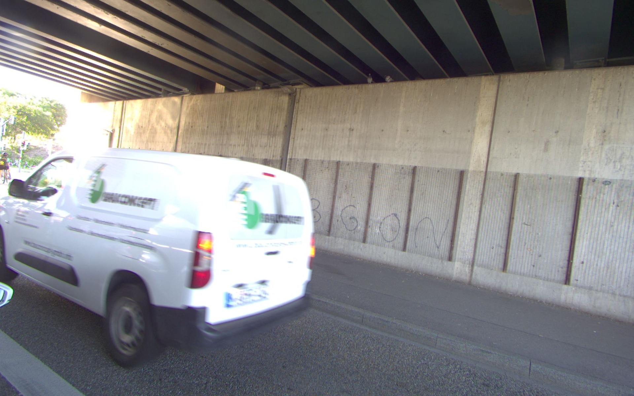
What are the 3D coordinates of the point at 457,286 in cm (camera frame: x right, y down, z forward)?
(293, 161, 687)

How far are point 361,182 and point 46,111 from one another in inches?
3274

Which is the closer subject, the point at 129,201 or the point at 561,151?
the point at 129,201

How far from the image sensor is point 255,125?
10.6m

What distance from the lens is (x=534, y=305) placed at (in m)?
6.17

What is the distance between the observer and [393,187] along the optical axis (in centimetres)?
814

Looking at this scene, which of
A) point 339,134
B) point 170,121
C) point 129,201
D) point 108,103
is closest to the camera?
point 129,201

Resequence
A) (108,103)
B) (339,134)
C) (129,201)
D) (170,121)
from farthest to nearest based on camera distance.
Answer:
(108,103), (170,121), (339,134), (129,201)

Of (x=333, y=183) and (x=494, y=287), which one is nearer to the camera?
(x=494, y=287)

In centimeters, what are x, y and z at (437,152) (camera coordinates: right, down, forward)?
(278, -122, 763)

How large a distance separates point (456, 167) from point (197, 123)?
9233 millimetres

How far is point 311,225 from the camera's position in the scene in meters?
3.55

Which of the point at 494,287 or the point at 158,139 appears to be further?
the point at 158,139

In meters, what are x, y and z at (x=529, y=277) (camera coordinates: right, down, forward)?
(4.26, 1.37, 6.58)

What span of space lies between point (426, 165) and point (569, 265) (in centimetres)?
337

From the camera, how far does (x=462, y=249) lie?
729 centimetres

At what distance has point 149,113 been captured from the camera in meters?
13.8

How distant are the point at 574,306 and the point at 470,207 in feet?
8.41

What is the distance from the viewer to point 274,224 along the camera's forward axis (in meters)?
2.92

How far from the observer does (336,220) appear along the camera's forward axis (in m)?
8.90

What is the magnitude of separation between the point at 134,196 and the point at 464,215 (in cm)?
658

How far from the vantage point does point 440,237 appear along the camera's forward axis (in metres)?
7.49

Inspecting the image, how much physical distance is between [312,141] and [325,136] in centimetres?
42
